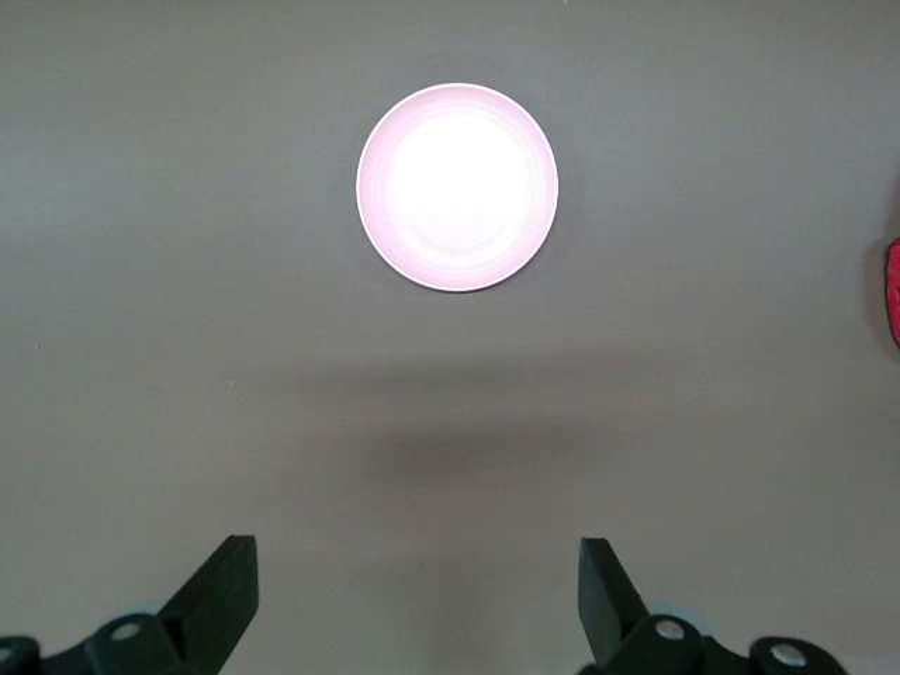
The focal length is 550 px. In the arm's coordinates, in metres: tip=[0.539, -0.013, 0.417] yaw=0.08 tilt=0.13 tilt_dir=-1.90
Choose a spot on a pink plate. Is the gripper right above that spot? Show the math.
Pink plate: at (457, 189)
Where the gripper would land: (465, 321)
Offset right in the image ≈ -0.005 m
Offset up in the image ≈ 0.135 m
Image right, in the arm's axes = (cos(yaw), sin(yaw)) = (cos(0.08), sin(0.08)) = (0.997, 0.080)
Image up, in the arm's axes = (-sin(yaw), cos(yaw)) = (-0.080, 0.997)
Move = offset right * image right + offset up * image up = -0.005 * (0.997, 0.080) + 0.135 * (-0.080, 0.997) = (-0.016, 0.134) m
Goal = tip + move = (0.539, -0.013) + (-0.016, 0.134) = (0.523, 0.121) m
Length of the move = sqrt((-0.016)^2 + 0.134^2) = 0.135 m
Lined up (within 0.02 m)? 0.135 >= 0.02, so no
